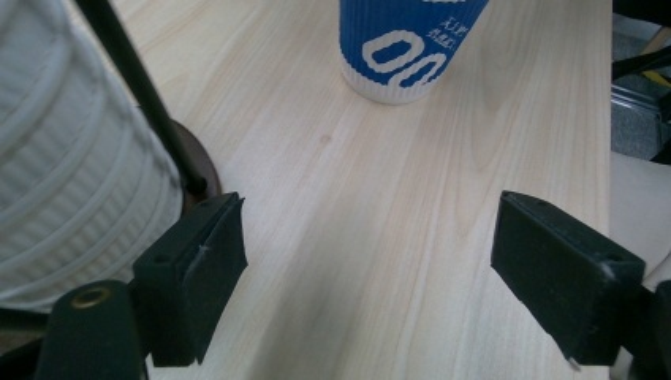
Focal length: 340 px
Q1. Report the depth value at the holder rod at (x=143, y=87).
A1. Approximately 9.4 centimeters

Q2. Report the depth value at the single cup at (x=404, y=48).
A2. Approximately 15.8 centimeters

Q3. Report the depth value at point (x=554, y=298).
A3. Approximately 7.3 centimeters

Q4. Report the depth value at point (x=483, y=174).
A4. Approximately 18.0 centimeters

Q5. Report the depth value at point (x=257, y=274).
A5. Approximately 14.6 centimeters

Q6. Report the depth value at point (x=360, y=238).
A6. Approximately 15.8 centimeters

